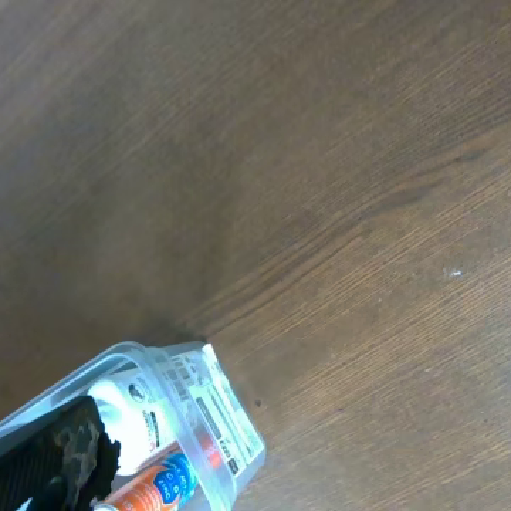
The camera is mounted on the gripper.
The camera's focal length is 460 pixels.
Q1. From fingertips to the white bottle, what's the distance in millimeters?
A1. 236

